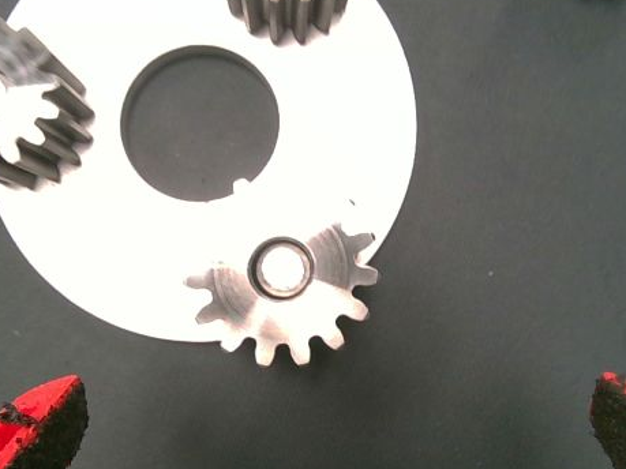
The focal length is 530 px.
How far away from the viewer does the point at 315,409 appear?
0.17m

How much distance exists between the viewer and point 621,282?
0.588 feet

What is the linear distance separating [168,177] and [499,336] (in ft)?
0.40

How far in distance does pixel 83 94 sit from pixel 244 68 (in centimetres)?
5.3

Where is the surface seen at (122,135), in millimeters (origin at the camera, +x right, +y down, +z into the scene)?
(-62, -32, 170)

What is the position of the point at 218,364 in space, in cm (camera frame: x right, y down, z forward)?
(-3.1, 4.3, 17.0)

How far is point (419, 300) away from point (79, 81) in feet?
0.43

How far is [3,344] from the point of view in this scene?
6.58 inches

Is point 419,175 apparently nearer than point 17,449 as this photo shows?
No

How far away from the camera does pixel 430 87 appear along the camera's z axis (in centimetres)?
18.1

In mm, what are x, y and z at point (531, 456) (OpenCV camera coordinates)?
(73, 74, 173)

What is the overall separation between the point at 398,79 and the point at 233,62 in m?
0.06

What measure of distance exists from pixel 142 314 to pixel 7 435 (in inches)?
3.57

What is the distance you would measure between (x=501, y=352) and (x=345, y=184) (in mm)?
77

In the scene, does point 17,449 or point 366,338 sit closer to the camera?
point 17,449

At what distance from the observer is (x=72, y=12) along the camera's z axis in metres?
0.17

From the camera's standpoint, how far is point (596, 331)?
17.8 cm

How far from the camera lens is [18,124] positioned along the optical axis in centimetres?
13.9

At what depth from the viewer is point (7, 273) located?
169 millimetres

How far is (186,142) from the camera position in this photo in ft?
0.57
